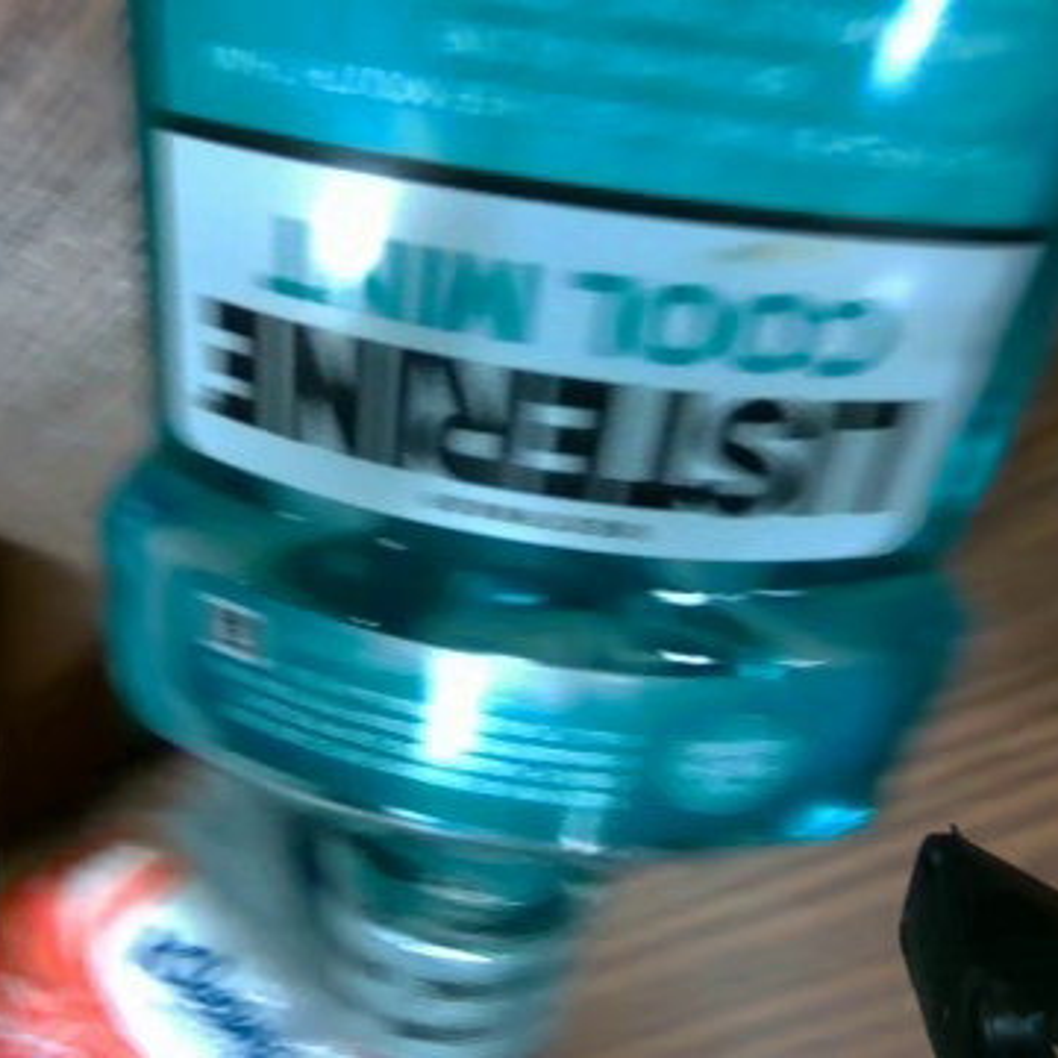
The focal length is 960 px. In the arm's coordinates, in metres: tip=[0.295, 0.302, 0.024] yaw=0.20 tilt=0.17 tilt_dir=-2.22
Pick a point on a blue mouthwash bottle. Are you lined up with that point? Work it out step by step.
Blue mouthwash bottle: pixel (615, 263)
Going straight down, the gripper lands at: (444, 876)
Error right in the picture ≈ 0.012 m
Error up in the picture ≈ 0.062 m
Picture right, in the arm's axes = (cos(yaw), sin(yaw)) = (cos(0.20), sin(0.20)) = (0.980, 0.199)
Picture up, in the arm's axes = (-sin(yaw), cos(yaw)) = (-0.199, 0.980)
Move = error right · picture right + error up · picture up = 0.012 · (0.980, 0.199) + 0.062 · (-0.199, 0.980) = (-0.001, 0.063) m
Target = tip + move = (0.295, 0.302) + (-0.001, 0.063) = (0.294, 0.365) m
Distance to move = √((-0.001)² + 0.063²) = 0.063 m
Lined up (within 0.02 m)? 0.063 ≥ 0.02, so no
